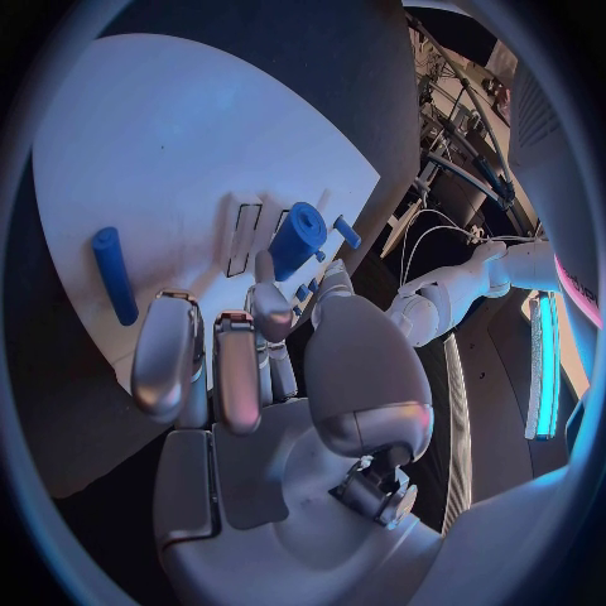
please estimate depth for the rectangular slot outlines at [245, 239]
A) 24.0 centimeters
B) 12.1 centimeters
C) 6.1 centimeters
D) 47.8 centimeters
B)
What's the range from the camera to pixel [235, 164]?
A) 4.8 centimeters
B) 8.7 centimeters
B)
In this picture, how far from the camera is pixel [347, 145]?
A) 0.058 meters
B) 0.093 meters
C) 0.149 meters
C)
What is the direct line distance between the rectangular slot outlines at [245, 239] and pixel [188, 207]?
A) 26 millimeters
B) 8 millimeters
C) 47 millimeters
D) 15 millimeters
C)
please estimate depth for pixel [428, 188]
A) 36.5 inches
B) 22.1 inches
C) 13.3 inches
A)
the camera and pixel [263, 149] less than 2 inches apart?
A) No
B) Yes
A)
